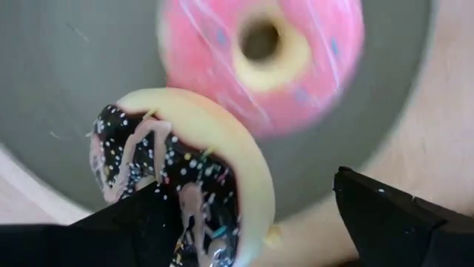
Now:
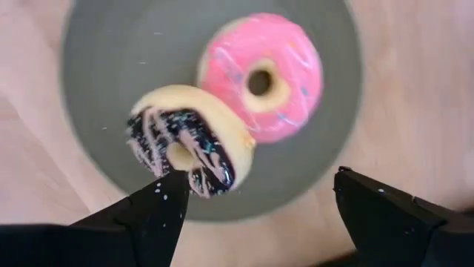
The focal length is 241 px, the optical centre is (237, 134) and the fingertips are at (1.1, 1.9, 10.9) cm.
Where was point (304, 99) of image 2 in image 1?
[333, 59]
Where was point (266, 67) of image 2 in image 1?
[266, 13]
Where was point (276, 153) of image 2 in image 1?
[294, 146]
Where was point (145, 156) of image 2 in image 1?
[103, 172]
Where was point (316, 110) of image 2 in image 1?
[354, 77]
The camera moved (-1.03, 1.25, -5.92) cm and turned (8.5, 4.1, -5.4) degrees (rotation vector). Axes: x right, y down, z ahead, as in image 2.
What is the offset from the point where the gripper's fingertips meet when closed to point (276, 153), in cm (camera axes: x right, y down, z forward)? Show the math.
Same point in image 1: (294, 146)
Lens distortion: small
Without the rotation = (294, 146) rotated by (-8.5, -4.1, 5.4) degrees = (274, 186)
Parallax in y = 186 - 153 = 33 px
Pixels from centre = 186 - 134 = 52 px
Depth = (focal length * move down - pixels from centre * move ahead) / parallax = (241 * 1.25 - 52 * (-5.92)) / 33 = (301.25 - (-307.84)) / 33 = 609.09 / 33 = 18.5 cm
Right of the camera = (x - centre x) * depth / focal length = (276 - 237) * 18.5 / 241 = 3.0 cm
Down from the camera = (y - centre y) * depth / focal length = (153 - 134) * 18.5 / 241 = 1.5 cm
From the fingertips = (right, down, depth) - fingertips = (3.0, 1.5, 18.5) - (1.1, 1.9, 10.9) = (1.9, -0.4, 7.6) cm
Between the fingers? no
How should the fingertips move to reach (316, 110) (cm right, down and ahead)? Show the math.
Same point in image 1: (354, 77)
Lens distortion: small
Without the rotation = (354, 77) rotated by (-8.5, -4.1, 5.4) degrees = (334, 125)
Parallax in x = 334 - 316 = 18 px
Pixels from centre = 334 - 237 = 97 px
Depth = (focal length * move right - pixels from centre * move ahead) / parallax = (241 * (-1.03) - 97 * (-5.92)) / 18 = (-248.23 - (-574.24)) / 18 = 326.01 / 18 = 18.1 cm
Right of the camera = (x - centre x) * depth / focal length = (316 - 237) * 18.1 / 241 = 5.9 cm
Down from the camera = (y - centre y) * depth / focal length = (110 - 134) * 18.1 / 241 = -1.8 cm
From the fingertips = (right, down, depth) - fingertips = (5.9, -1.8, 18.1) - (1.1, 1.9, 10.9) = (4.8, -3.7, 7.2) cm
Between the fingers? no
